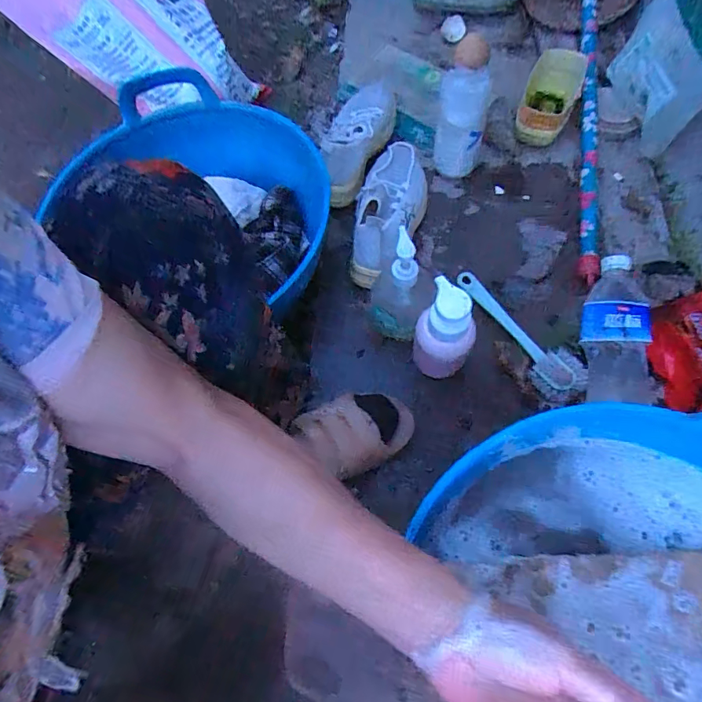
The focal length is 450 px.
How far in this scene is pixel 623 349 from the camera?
0.544 meters

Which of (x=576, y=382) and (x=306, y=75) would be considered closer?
(x=576, y=382)

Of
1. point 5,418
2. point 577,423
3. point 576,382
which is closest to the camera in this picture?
point 5,418

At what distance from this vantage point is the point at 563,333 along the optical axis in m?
0.597

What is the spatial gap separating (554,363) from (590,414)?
179 millimetres

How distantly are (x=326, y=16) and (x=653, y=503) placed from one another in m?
1.054

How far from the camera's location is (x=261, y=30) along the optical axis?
0.993 meters

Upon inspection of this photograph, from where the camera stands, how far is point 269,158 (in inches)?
26.42

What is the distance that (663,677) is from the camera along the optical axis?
0.331m

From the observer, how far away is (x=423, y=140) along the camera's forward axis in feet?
2.415

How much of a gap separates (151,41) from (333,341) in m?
0.596

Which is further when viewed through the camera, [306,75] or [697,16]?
[306,75]

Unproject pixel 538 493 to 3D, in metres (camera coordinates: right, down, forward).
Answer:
(0.172, 0.131, 0.416)

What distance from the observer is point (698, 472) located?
1.352ft

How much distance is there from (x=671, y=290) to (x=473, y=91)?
366mm

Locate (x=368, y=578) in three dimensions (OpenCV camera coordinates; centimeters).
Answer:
(1.0, 13.3, 26.4)

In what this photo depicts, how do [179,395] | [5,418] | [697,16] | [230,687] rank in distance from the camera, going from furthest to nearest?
[697,16] → [230,687] → [179,395] → [5,418]

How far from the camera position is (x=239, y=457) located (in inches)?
10.79

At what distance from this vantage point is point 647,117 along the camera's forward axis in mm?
678

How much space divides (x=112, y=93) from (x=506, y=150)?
0.644 meters

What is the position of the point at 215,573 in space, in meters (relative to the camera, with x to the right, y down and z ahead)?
(-0.110, 0.181, 0.368)

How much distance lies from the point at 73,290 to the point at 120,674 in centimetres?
29.4

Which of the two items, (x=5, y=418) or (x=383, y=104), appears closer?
(x=5, y=418)
